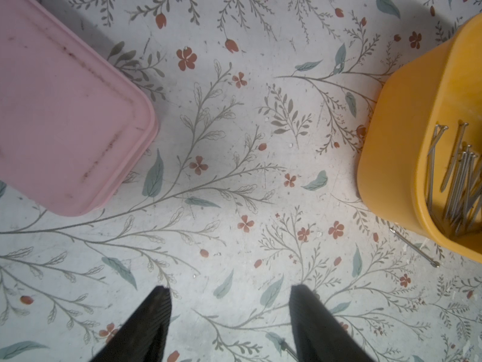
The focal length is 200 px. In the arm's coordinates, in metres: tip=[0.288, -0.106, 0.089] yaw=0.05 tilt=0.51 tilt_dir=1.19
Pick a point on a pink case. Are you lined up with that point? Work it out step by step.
Pink case: pixel (44, 115)
Where the gripper would land: (206, 243)
Gap right in the image ≈ -0.098 m
Gap up in the image ≈ 0.086 m
Image right, in the arm's axes = (cos(yaw), sin(yaw)) = (cos(0.05), sin(0.05)) = (0.999, 0.050)
Image up, in the arm's axes = (-sin(yaw), cos(yaw)) = (-0.050, 0.999)
Move = gap right · image right + gap up · image up = -0.098 · (0.999, 0.050) + 0.086 · (-0.050, 0.999) = (-0.102, 0.081) m
New position = tip + move = (0.288, -0.106) + (-0.102, 0.081) = (0.186, -0.025) m
Length of the move = √((-0.102)² + 0.081²) = 0.130 m
Lined up (within 0.02 m)? 0.130 ≥ 0.02, so no
